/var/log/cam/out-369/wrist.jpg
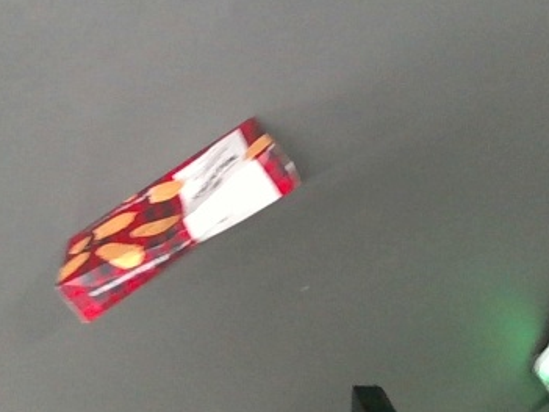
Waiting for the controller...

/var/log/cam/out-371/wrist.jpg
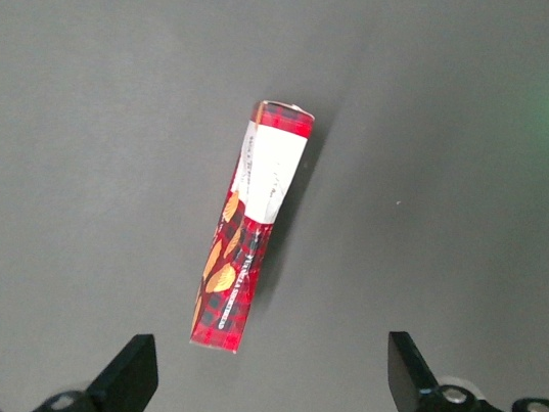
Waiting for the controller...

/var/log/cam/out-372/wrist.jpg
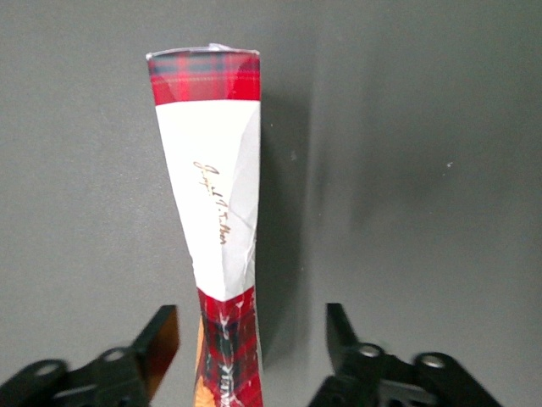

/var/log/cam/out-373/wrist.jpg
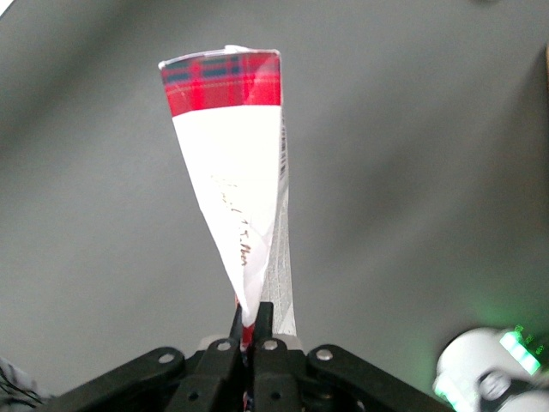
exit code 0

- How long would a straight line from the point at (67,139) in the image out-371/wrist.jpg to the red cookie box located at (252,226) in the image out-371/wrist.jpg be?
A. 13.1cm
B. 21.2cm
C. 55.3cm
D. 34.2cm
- B
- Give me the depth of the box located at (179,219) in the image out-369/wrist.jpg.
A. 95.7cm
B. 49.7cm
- B
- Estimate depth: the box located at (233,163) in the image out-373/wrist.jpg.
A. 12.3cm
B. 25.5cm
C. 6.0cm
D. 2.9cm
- A
